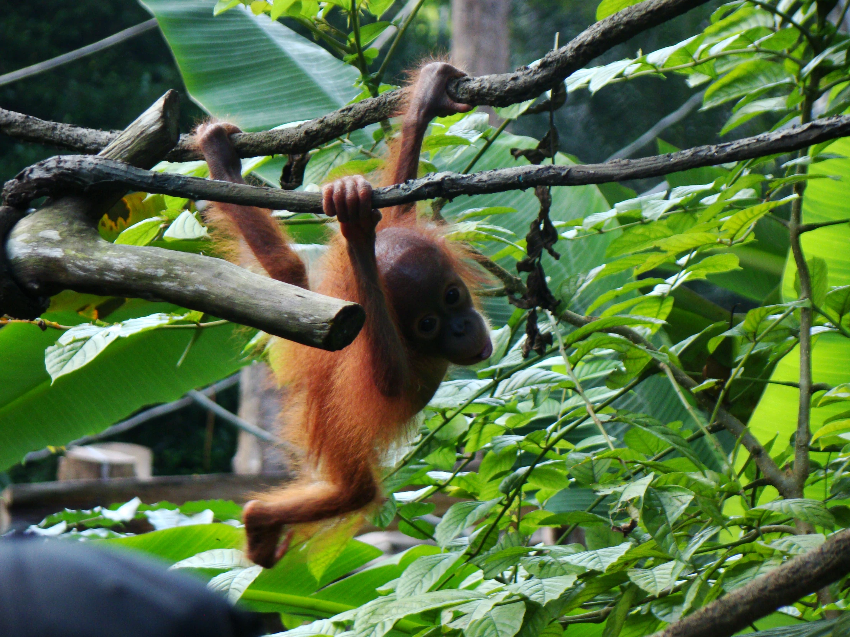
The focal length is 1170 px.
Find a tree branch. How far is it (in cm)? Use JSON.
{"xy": [707, 407], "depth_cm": 139.4}
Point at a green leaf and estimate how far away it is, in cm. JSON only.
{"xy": [95, 341], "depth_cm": 131.6}
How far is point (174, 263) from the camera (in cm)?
103.3
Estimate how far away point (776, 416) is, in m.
1.759
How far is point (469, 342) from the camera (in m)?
1.492
